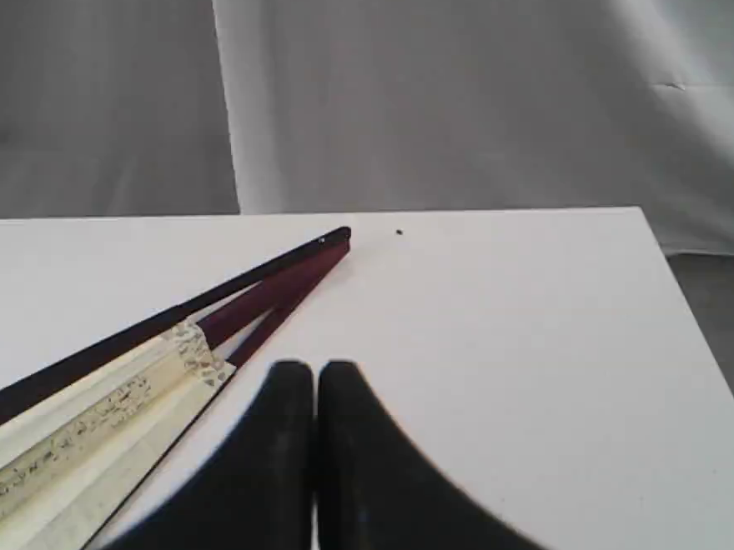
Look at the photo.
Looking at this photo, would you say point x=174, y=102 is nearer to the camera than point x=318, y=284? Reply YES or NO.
NO
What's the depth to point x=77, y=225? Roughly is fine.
As far as I can tell, point x=77, y=225 is 0.59 m from the camera.
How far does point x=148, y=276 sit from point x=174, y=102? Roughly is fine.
The direct distance between point x=174, y=102 and point x=148, y=276 works out to 0.82 m.
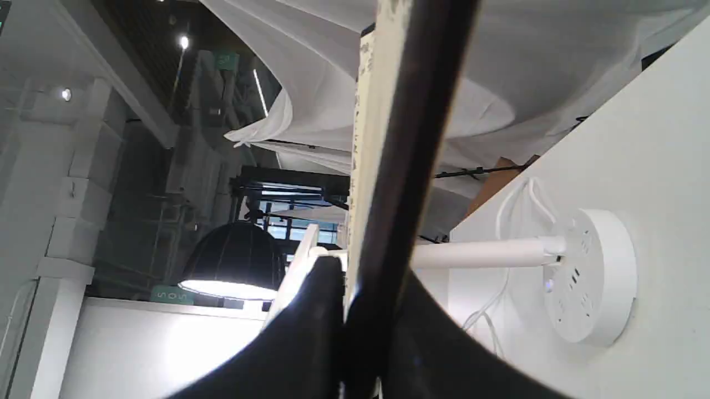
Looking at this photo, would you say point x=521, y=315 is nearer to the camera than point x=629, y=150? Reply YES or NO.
NO
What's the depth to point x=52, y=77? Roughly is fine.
As far as I can tell, point x=52, y=77 is 4.06 m from the camera.
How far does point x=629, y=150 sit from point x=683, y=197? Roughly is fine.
The direct distance between point x=683, y=197 and point x=629, y=150 works out to 0.10 m.
